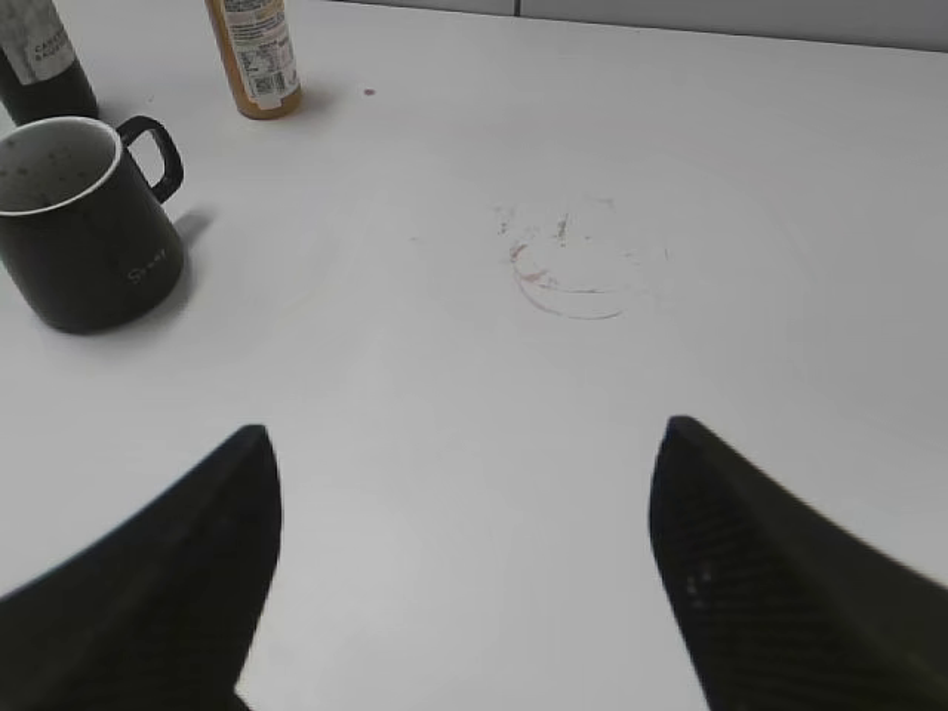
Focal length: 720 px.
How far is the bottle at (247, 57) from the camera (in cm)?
49.8
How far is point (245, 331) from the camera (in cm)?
41.4
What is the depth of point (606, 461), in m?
0.358
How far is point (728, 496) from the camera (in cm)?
9.4
